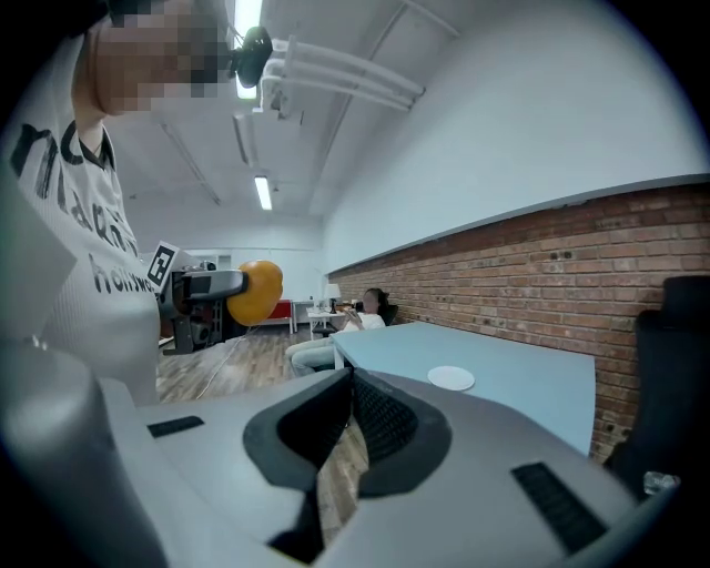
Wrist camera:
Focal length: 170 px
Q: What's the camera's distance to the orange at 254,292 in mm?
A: 182
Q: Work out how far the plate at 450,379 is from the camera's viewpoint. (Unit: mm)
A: 458
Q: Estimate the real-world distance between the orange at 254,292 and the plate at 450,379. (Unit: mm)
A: 591
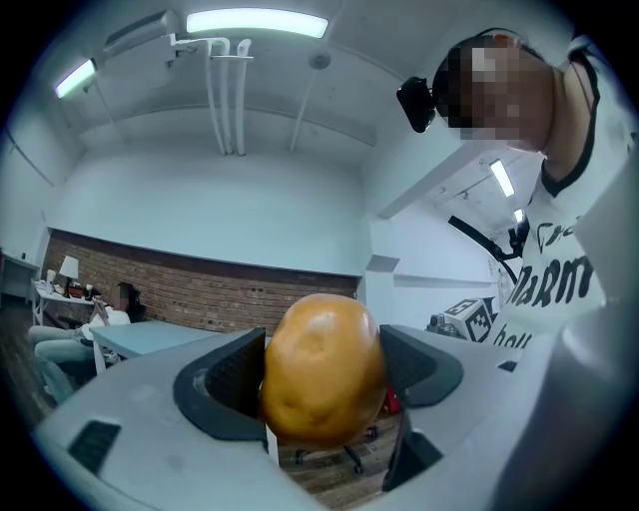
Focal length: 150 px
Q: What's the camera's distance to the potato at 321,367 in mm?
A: 58
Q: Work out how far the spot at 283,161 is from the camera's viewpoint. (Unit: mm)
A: 1734
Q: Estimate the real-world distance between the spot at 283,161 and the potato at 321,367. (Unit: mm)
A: 2159
